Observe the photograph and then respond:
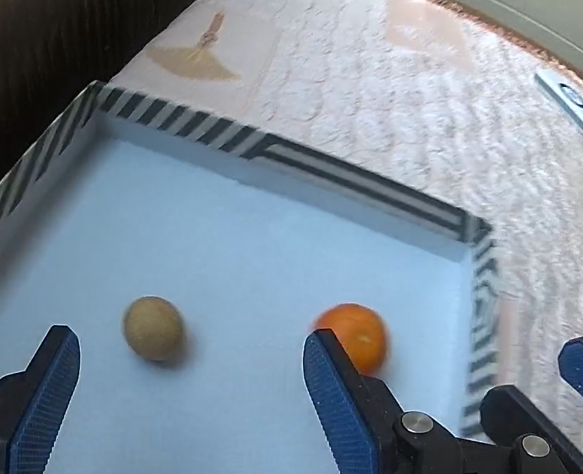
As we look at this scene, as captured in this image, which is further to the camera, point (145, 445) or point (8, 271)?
point (8, 271)

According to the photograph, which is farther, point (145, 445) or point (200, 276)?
point (200, 276)

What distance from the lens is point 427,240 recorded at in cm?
23.0

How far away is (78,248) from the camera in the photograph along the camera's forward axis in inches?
7.31

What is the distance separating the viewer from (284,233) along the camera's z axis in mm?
220

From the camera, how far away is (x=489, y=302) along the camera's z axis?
0.19m

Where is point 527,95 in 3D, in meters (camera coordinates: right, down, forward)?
(0.262, -0.145, 0.404)

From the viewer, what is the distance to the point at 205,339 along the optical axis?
0.18 meters

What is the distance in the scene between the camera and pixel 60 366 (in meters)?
0.09

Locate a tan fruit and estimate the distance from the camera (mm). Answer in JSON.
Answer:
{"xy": [153, 328], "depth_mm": 155}

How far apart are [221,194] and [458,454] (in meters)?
0.18

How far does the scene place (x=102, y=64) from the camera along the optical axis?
1.478 ft

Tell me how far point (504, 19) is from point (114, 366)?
80.0cm

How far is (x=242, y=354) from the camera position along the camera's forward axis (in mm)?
179

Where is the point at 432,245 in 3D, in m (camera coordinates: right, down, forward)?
(0.078, 0.004, 0.231)

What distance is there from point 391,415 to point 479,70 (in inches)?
16.27

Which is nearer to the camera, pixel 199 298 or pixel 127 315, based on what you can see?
pixel 127 315

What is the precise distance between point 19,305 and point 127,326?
0.06 m
